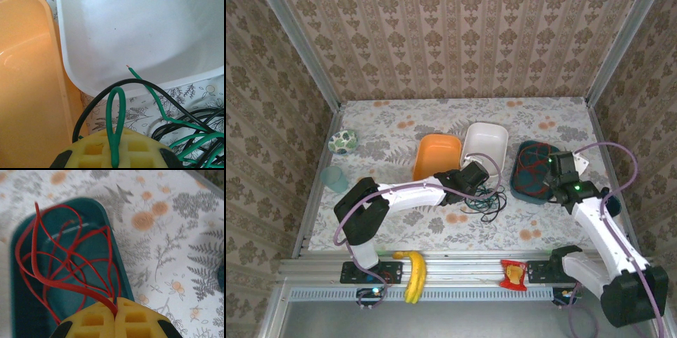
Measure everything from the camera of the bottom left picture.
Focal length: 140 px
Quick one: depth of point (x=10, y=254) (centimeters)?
21.4 centimeters.
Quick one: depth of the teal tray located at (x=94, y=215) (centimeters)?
23.9 centimeters.
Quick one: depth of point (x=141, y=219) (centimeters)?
25.9 centimeters.
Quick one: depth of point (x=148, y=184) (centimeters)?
27.8 centimeters.
